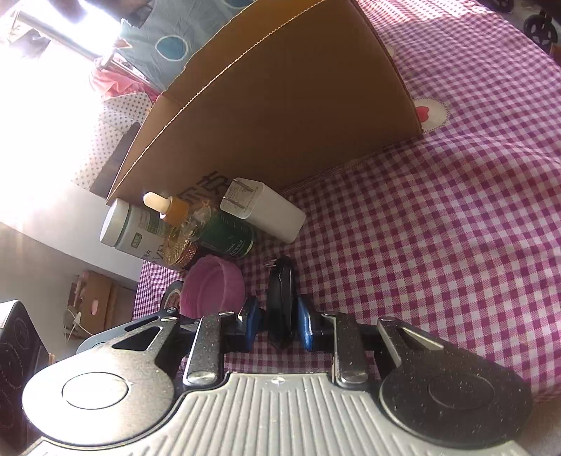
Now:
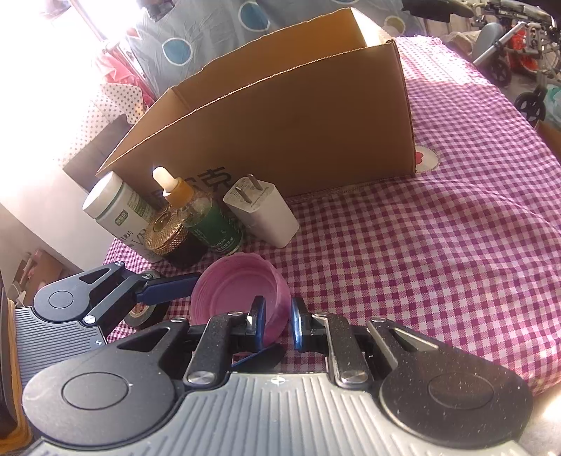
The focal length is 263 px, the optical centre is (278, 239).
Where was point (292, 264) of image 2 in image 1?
[301, 261]
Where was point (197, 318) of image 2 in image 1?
hidden
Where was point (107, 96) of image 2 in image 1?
[115, 110]
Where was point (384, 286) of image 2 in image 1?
[397, 279]
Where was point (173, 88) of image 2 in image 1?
[163, 93]
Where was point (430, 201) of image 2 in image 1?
[443, 167]
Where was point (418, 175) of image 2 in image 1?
[426, 136]
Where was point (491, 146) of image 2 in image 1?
[506, 84]
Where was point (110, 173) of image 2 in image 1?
[116, 200]
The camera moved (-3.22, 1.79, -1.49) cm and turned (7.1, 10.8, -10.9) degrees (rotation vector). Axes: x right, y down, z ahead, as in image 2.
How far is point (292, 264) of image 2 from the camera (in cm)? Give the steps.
Same point in image 1: (301, 261)
Lens distortion: small
Corrected for the turn = (301, 261) rotated by (-7.1, -10.8, 10.9) degrees = (244, 294)
Disparity in x = 244 - 292 = -48 px
Pixels from centre = 244 - 278 = -34 px
Depth = (focal length * move right - pixels from centre * move ahead) / disparity = (263 * (-3.22) - (-34) * (-1.49)) / (-48) = (-846.86 - 50.66) / (-48) = -897.52 / (-48) = 18.7 cm
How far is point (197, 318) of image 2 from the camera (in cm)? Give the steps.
Same point in image 1: hidden, so can't triangulate
Depth by eye: about 15.7 cm
